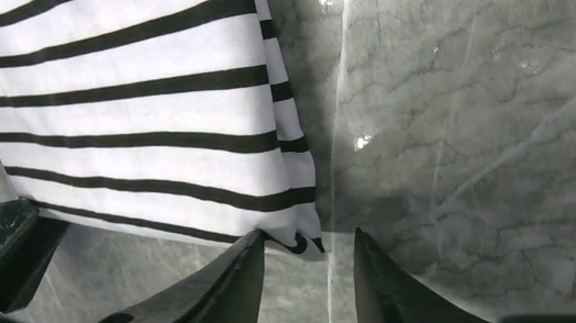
The striped cloth @ x=124, y=69: nearer than 1.5 inches to the end effector's fingertips? -> no
